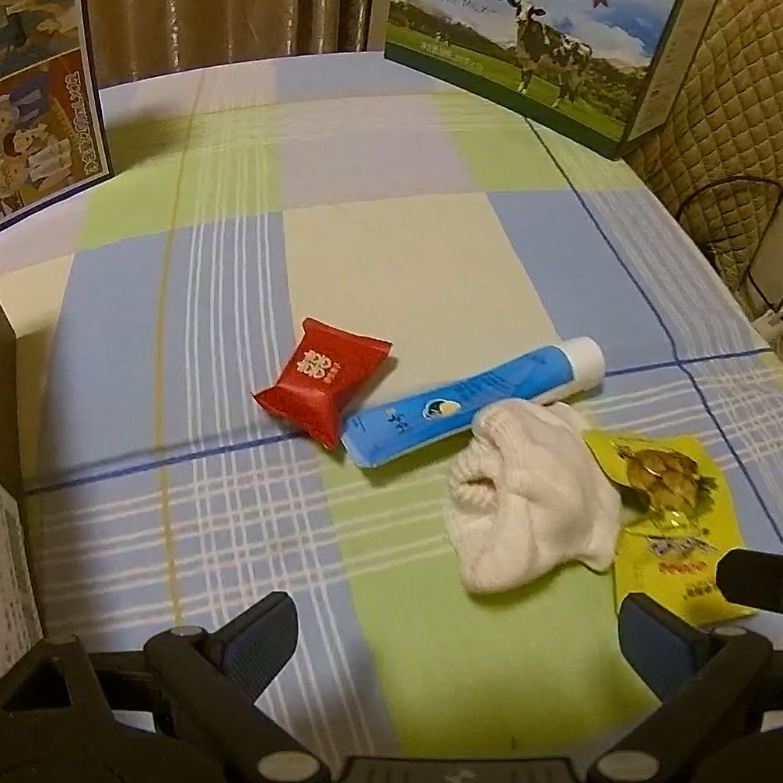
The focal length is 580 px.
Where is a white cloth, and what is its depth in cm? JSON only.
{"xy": [532, 501], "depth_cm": 21.8}
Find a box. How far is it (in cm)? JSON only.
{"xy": [588, 52], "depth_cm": 38.4}
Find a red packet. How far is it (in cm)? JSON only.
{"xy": [333, 361], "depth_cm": 26.7}
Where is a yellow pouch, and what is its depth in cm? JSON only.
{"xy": [669, 550], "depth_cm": 25.9}
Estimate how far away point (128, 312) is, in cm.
28.9
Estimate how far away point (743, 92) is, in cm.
59.0
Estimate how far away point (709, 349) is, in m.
0.349
